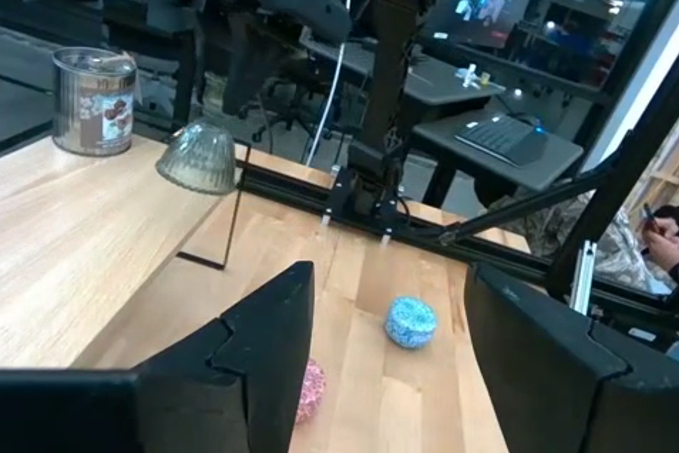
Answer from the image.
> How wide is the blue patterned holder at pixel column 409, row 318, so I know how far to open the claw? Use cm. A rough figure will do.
6 cm.
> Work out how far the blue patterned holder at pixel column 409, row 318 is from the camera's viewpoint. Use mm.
569 mm.
